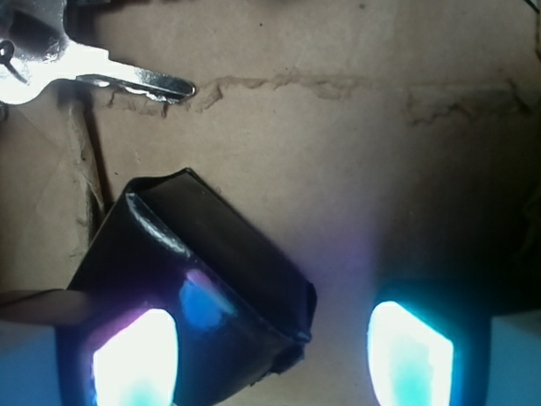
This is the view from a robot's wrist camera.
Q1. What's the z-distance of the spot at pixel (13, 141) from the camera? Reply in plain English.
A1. The spot at pixel (13, 141) sits about 0.081 metres away.

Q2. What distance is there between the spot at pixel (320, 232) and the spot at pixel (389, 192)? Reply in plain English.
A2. Approximately 0.017 metres.

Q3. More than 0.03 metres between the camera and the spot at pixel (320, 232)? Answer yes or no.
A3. yes

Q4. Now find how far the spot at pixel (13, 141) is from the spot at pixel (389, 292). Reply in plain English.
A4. Close to 0.113 metres.

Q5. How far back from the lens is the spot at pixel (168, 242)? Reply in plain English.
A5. 0.061 metres from the camera.

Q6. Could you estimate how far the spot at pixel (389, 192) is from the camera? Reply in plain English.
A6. Depth: 0.062 metres.

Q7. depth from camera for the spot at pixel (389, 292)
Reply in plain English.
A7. Maybe 0.064 metres.

